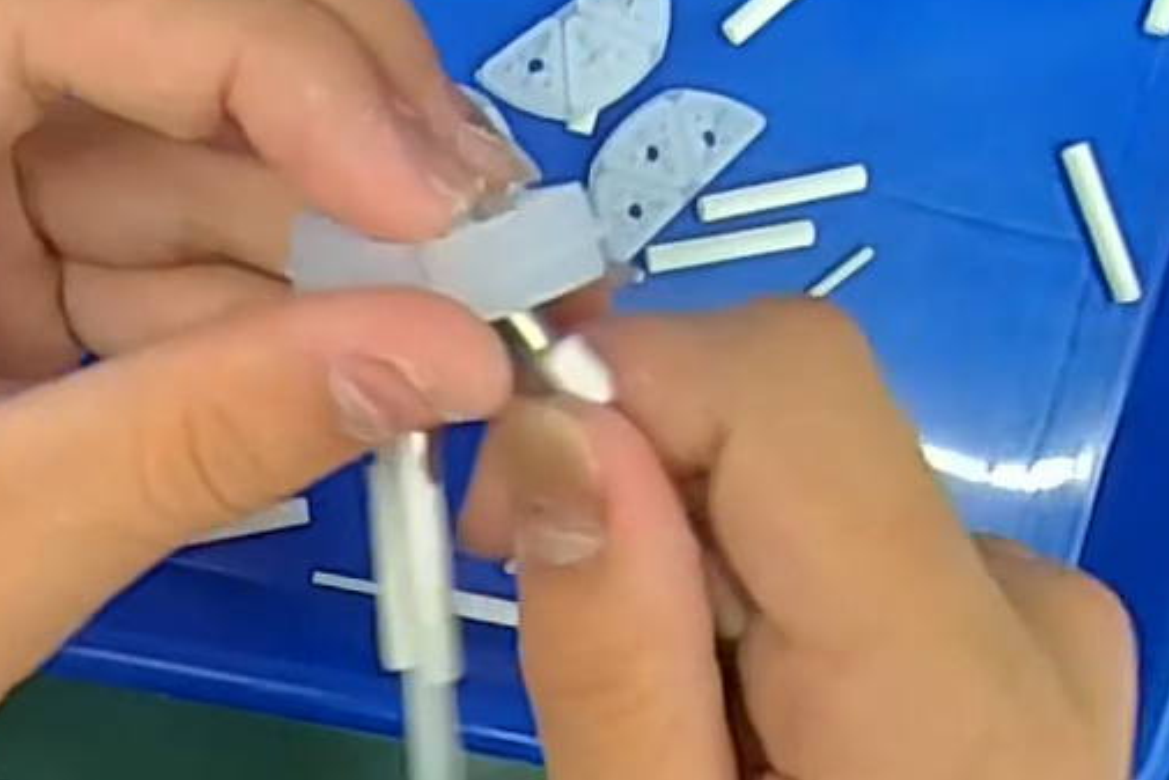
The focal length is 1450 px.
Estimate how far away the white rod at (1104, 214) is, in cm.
29.4
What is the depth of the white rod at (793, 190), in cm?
28.7
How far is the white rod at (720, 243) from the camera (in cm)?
28.8
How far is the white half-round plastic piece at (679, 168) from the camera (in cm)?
28.3
